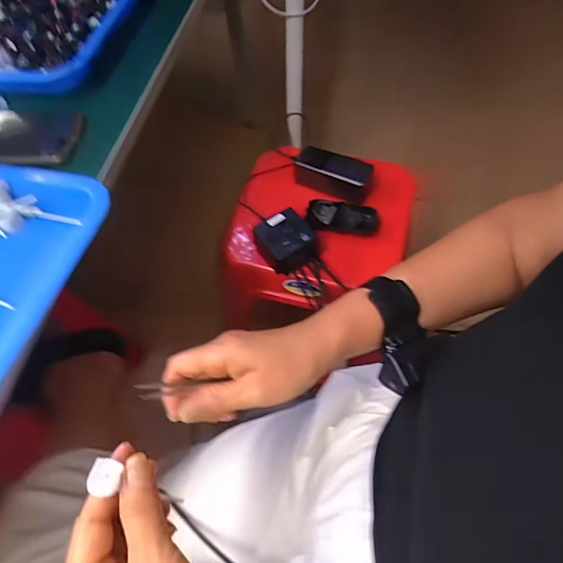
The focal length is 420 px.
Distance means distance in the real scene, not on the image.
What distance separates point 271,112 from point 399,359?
4.113 feet

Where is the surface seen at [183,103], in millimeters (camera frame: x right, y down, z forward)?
(-305, -555, 1321)

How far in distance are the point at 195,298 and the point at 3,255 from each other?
34.34 inches

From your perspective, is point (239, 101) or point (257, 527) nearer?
point (257, 527)

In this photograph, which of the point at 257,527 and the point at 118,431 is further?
the point at 118,431

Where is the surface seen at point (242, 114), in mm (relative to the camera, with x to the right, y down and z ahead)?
(-130, -549, 1399)

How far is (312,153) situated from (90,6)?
0.35 m

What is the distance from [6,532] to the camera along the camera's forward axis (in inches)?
14.46

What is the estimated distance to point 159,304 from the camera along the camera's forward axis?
118.8 centimetres

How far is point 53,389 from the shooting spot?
57.7 centimetres

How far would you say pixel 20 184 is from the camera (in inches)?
14.40

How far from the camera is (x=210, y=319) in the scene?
1.22m

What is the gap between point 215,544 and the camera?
40.6 centimetres

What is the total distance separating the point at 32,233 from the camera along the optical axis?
367 mm

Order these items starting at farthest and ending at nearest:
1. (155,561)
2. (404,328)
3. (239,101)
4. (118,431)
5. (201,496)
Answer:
1. (239,101)
2. (118,431)
3. (201,496)
4. (404,328)
5. (155,561)

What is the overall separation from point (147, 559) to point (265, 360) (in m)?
0.14

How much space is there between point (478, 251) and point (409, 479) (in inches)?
7.62

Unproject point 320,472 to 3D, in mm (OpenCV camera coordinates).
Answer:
(36, 174, 387)

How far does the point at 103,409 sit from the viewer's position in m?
0.60

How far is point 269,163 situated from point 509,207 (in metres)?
0.46

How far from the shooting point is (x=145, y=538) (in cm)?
22.2

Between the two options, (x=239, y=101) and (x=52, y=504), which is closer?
(x=52, y=504)

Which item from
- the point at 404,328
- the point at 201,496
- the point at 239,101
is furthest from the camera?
the point at 239,101
